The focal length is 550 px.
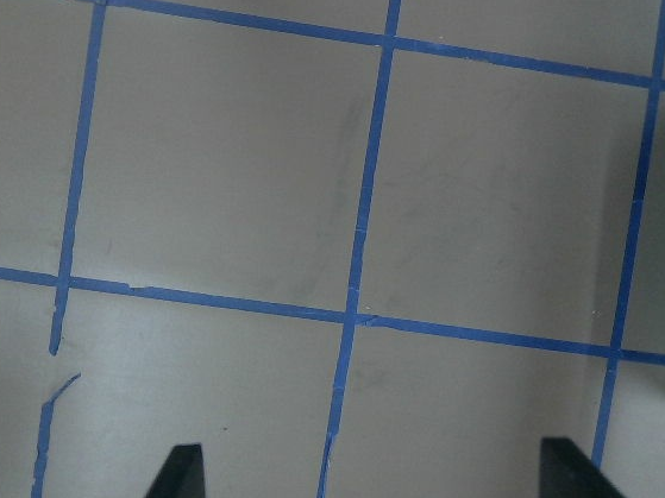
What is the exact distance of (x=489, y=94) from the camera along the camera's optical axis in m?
0.476

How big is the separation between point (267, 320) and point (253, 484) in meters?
0.145

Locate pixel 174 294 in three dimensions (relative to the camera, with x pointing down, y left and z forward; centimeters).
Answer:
(3.9, 13.5, 47.1)

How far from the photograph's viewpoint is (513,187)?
480 millimetres

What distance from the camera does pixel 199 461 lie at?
14.0 cm

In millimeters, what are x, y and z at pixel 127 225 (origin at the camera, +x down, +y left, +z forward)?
(-20, 173, 467)

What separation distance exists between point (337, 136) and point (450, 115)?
98 millimetres

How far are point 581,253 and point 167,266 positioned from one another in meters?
0.358

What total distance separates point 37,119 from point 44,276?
5.18 inches

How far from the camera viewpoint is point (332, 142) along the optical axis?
471 millimetres

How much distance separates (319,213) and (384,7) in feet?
0.597

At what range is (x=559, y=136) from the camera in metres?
0.480

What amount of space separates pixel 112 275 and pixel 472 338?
1.033 ft

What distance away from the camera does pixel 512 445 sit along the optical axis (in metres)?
0.491

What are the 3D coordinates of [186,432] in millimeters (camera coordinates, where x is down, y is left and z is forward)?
(159, 127, 477)

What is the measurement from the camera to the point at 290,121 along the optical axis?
1.538 feet

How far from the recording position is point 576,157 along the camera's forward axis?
482 millimetres

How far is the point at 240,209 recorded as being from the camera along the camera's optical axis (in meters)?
0.470
